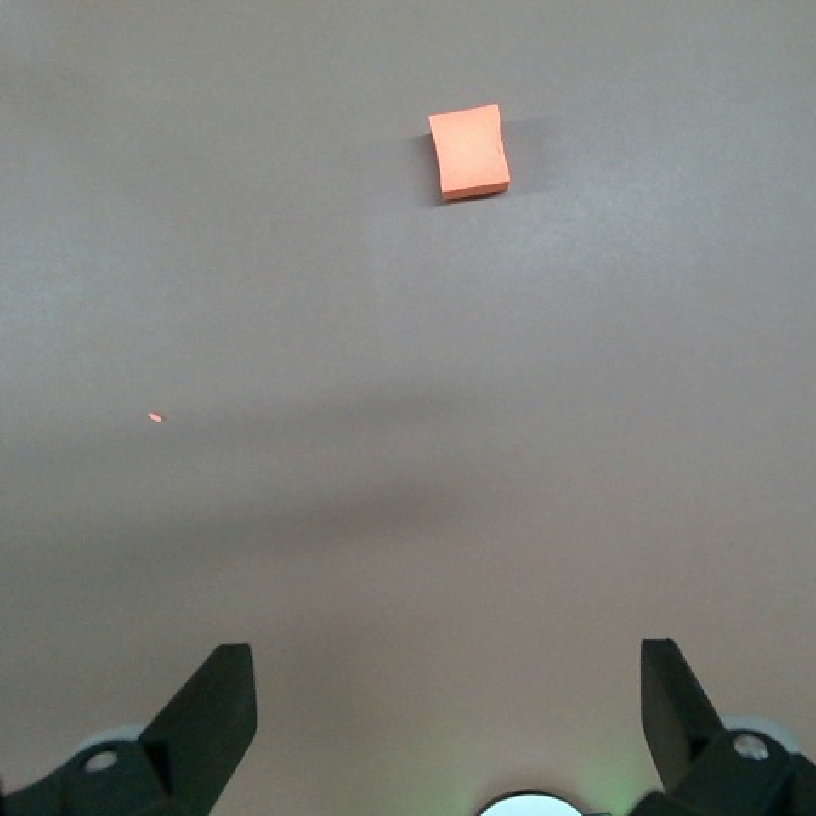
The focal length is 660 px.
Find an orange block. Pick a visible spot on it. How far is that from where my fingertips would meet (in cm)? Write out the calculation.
Where the fingertips would meet: pixel (448, 650), depth ≈ 16.4 cm
Orange block: pixel (471, 153), depth ≈ 55.9 cm
Ahead = object depth − fingertip depth = 55.9 − 16.4 = 39.5 cm
Right of the fingertips ≈ -0.7 cm
Down from the fingertips ≈ -27.9 cm
Distance = √(ahead² + right² + down²) = √(39.5² + (-0.7)² + (-27.9)²) = 48.4 cm
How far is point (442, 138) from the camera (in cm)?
55.8
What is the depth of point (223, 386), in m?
0.65
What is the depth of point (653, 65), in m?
0.59
